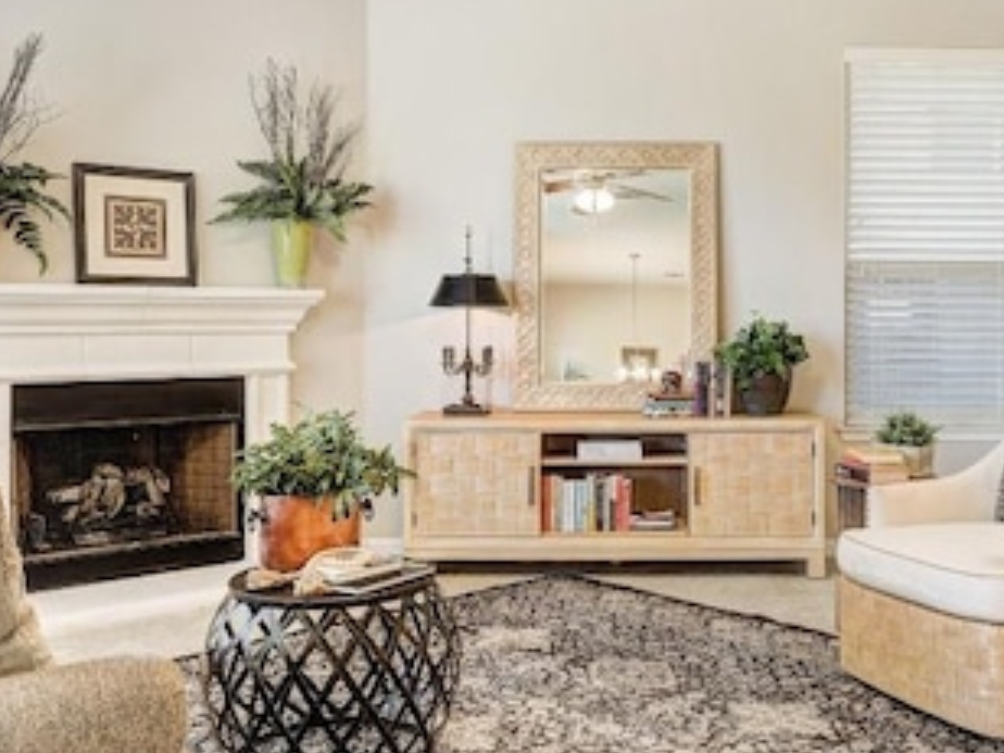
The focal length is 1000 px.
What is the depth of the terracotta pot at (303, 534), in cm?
238.7
